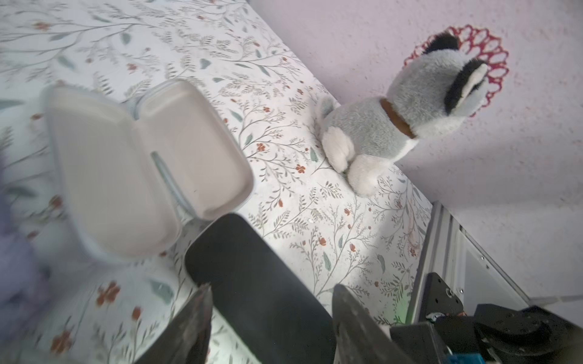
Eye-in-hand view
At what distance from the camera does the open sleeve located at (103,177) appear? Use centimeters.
roughly 18.8 centimeters

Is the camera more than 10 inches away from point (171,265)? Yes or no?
no

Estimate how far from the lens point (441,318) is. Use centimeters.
roughly 29.5 centimeters

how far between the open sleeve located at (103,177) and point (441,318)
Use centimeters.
roughly 45.4 centimeters

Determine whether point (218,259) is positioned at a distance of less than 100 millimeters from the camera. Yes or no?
no

